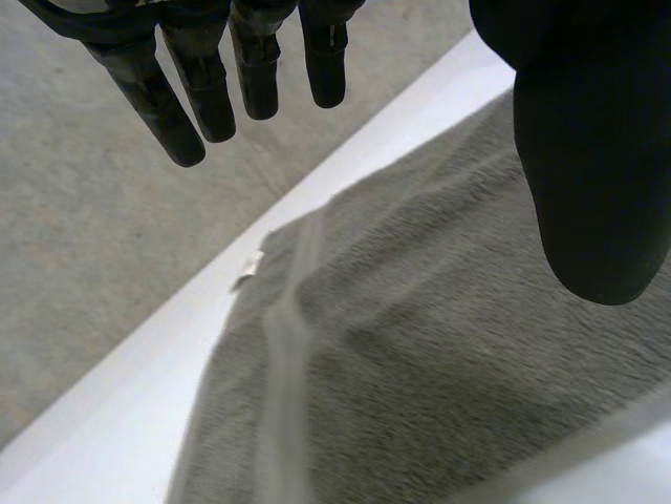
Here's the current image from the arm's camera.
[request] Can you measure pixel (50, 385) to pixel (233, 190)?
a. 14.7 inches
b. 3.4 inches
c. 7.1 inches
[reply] a.
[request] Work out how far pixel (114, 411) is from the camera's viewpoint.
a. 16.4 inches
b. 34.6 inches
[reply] a.
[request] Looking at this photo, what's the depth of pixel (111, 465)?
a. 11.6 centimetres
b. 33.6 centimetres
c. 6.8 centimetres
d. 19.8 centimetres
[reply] b.
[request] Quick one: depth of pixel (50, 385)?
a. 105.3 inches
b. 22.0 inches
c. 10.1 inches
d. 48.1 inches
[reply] b.
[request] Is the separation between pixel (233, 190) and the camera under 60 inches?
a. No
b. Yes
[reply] b.
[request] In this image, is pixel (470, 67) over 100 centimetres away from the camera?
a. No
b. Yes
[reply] a.
